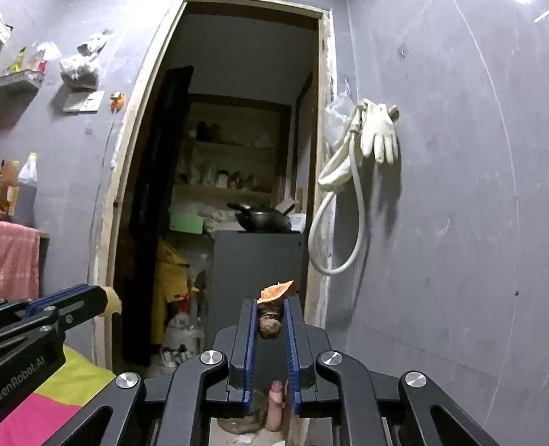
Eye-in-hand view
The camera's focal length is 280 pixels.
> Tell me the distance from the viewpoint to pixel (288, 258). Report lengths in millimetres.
Close to 1259 mm.
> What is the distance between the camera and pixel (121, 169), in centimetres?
80.9 cm.
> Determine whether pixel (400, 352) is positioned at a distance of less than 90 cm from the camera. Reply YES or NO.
YES
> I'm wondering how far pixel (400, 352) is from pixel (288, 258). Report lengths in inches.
Approximately 29.4 in.
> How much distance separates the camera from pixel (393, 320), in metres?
About 0.629 m.
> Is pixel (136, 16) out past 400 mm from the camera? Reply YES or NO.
YES
